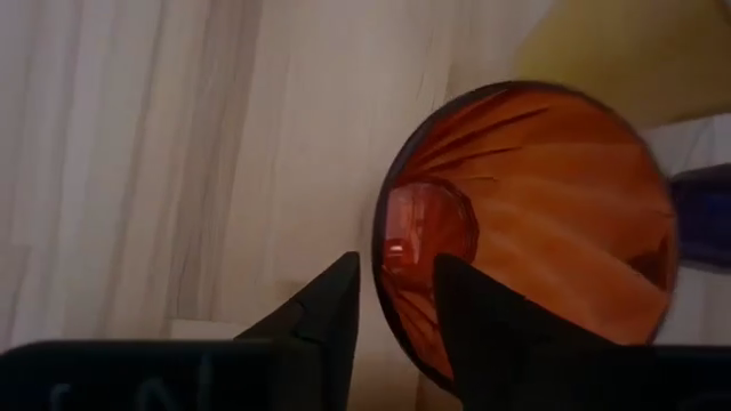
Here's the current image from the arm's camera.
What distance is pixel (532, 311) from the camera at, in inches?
2.7 inches
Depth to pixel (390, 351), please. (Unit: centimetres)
21.0 centimetres
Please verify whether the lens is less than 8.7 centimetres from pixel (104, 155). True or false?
false
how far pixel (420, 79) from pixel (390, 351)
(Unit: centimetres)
15.9 centimetres
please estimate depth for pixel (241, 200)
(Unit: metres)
0.199 metres
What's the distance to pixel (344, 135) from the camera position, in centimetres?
20.9 centimetres
